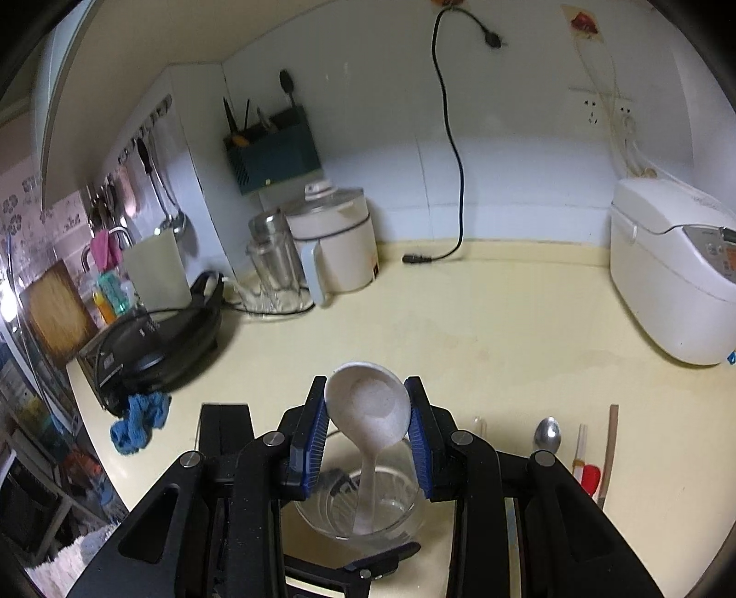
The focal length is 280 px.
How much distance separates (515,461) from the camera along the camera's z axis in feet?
0.23

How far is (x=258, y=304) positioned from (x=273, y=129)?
397 mm

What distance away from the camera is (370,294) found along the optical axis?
0.56 m

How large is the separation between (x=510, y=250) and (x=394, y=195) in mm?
279

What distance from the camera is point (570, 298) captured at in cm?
39.8

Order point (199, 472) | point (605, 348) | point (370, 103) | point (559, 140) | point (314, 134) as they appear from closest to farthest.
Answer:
point (199, 472) < point (605, 348) < point (559, 140) < point (370, 103) < point (314, 134)

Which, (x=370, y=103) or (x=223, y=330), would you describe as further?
(x=223, y=330)

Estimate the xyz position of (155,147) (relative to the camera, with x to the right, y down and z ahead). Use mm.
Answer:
(-562, -446, 511)

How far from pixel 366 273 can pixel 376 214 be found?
5.99 inches

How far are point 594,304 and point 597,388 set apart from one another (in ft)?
0.64

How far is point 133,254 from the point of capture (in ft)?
1.29

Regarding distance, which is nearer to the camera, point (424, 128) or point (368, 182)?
point (424, 128)

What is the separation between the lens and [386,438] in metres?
0.11

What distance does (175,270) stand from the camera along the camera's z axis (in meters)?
0.48

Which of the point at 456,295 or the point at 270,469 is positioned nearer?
the point at 270,469

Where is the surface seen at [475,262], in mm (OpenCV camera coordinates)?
(245, -110, 579)

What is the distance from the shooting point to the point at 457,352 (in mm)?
373

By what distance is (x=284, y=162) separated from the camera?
54.5 cm

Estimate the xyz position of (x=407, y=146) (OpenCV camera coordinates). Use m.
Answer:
(0.090, -0.341, 0.506)

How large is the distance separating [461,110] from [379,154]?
0.20 metres

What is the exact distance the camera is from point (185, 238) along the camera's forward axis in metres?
0.66

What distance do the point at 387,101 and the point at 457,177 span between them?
0.21 metres

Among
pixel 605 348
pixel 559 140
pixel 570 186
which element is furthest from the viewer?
pixel 570 186
